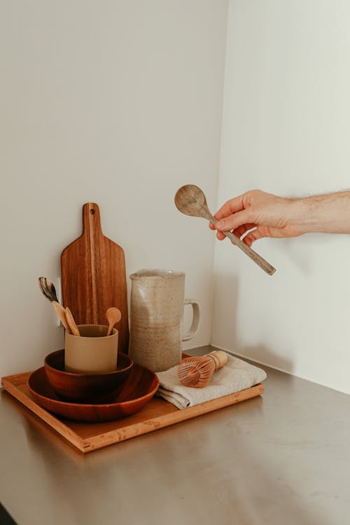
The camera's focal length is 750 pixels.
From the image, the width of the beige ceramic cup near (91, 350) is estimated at 0.11 m.
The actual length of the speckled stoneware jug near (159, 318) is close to 0.23 m.
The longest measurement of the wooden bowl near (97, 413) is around 0.24 m.
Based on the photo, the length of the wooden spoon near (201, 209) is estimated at 0.29 m.
